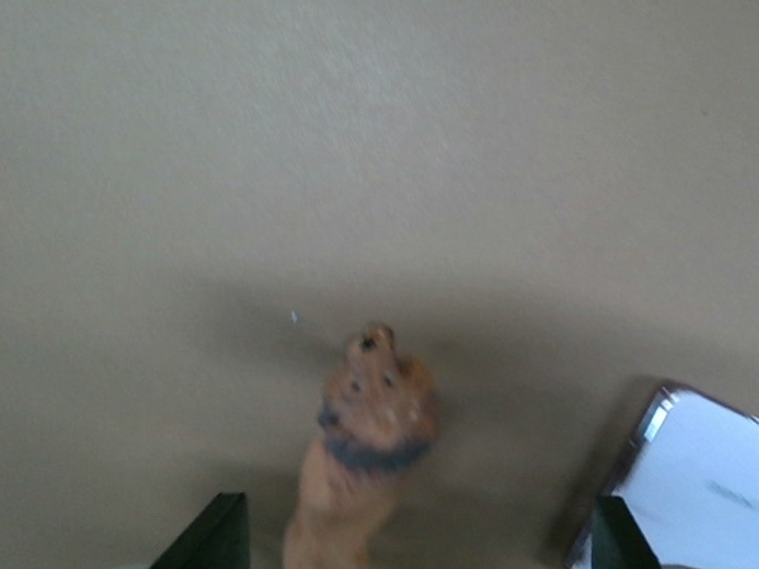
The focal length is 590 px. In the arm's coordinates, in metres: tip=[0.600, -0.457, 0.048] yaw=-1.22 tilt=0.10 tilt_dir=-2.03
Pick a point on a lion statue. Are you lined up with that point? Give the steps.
Lion statue: at (353, 485)
Where the gripper would land: (421, 470)
Offset right in the picture ≈ -0.022 m
Offset up in the picture ≈ -0.001 m
Picture right, in the arm's axes = (cos(yaw), sin(yaw)) = (cos(-1.22), sin(-1.22)) = (0.344, -0.939)
Picture up, in the arm's axes = (-sin(yaw), cos(yaw)) = (0.939, 0.344)
Move = offset right × picture right + offset up × picture up = -0.022 × (0.344, -0.939) + (-0.001) × (0.939, 0.344) = (-0.009, 0.020) m
New position = tip + move = (0.600, -0.457) + (-0.009, 0.020) = (0.591, -0.437) m
Length of the move = √((-0.009)² + 0.020²) = 0.022 m
Lined up (within 0.02 m)? 0.022 ≥ 0.02, so no
